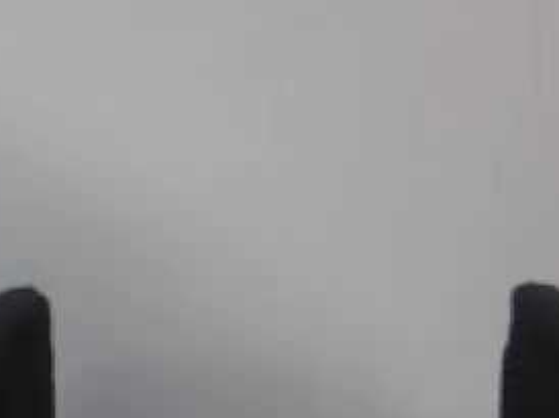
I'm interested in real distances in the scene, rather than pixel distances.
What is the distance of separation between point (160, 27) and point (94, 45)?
0.021 meters

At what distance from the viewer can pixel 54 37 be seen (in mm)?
294

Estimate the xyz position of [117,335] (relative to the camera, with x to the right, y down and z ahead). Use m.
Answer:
(-0.048, 0.037, 0.302)

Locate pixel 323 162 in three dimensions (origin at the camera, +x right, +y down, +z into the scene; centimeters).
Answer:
(1.4, -1.5, 31.5)

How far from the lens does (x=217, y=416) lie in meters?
0.311

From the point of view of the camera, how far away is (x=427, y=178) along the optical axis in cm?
32.4

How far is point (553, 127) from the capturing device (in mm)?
335

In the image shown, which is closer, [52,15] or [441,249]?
[52,15]

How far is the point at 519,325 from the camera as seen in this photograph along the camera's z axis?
115 millimetres

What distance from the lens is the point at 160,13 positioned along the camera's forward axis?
30.1 centimetres

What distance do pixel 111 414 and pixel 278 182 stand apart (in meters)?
0.084

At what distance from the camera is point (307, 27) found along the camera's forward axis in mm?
312

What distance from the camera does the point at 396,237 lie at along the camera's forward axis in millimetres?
323

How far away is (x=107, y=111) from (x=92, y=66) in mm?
14

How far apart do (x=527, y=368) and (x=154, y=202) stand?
7.93 inches

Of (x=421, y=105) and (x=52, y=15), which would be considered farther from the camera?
(x=421, y=105)

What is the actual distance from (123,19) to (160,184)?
0.051m

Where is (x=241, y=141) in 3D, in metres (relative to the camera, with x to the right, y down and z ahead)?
(-0.012, -0.021, 0.309)

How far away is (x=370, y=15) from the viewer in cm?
31.7

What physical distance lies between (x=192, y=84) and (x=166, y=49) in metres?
0.013
